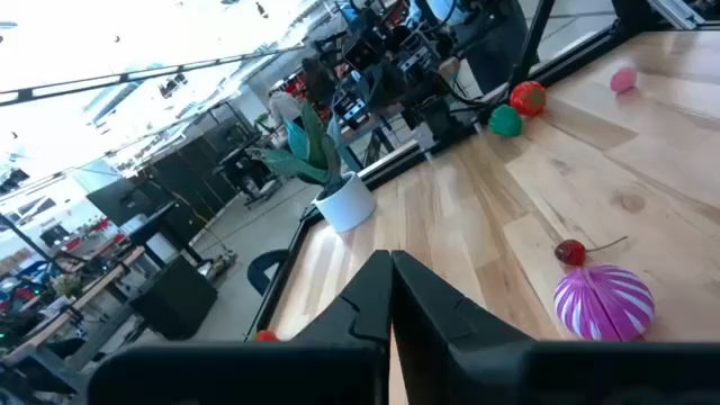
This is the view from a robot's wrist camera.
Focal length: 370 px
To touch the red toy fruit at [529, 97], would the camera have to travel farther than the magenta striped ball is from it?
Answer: yes
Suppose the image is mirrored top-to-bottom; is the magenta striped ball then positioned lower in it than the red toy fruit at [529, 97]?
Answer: no
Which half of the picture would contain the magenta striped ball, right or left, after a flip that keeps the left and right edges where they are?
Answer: right
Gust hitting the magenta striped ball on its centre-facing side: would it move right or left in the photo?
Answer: right
